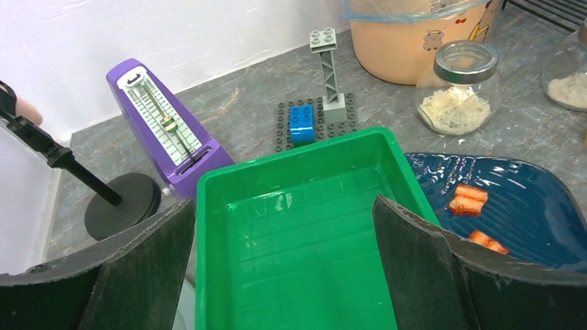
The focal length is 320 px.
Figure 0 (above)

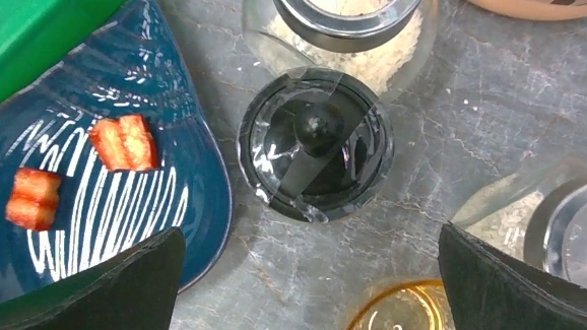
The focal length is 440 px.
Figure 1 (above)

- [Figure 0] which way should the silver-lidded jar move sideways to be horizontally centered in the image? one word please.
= left
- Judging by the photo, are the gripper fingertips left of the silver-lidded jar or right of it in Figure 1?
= left
